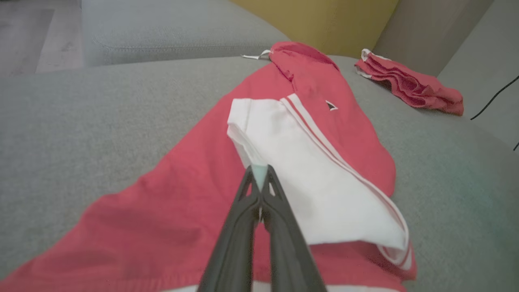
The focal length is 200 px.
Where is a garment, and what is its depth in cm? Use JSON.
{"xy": [417, 87], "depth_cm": 31.8}
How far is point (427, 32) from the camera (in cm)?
62.7
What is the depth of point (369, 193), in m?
0.12
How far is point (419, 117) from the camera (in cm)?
30.0
